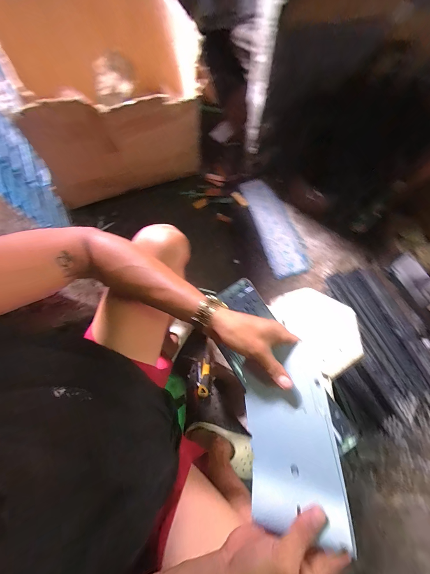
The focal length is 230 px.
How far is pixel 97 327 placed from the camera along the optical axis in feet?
1.612

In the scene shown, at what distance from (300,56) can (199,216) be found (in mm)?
523

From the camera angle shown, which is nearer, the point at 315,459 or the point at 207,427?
the point at 315,459

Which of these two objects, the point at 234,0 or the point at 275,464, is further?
the point at 234,0

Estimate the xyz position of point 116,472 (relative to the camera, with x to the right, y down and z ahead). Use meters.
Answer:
(-0.143, 0.269, 0.335)

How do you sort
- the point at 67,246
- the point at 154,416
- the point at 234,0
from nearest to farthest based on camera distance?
the point at 67,246, the point at 154,416, the point at 234,0

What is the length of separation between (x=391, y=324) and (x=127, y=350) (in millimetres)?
802

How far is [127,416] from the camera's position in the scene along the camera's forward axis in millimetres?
394

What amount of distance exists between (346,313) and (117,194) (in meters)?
0.830

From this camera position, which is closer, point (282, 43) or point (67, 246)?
point (67, 246)

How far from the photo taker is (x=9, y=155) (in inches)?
26.09

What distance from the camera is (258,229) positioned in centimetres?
89.2

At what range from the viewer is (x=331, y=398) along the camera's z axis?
1.808 ft

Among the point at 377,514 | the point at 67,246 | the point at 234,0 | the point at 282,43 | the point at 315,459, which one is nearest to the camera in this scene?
the point at 315,459

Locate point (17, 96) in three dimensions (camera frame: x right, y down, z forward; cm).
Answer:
(-46.4, -44.5, 54.2)

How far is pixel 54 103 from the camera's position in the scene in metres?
0.490

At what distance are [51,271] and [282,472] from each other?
387 millimetres

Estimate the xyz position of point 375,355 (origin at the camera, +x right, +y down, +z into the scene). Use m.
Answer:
(0.514, 0.220, 0.737)

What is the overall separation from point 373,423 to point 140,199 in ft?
3.513

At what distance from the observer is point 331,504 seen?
25.4 centimetres

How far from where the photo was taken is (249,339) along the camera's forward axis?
1.013 ft

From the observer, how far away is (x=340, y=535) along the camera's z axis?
238 millimetres

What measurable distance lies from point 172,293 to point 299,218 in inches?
30.15
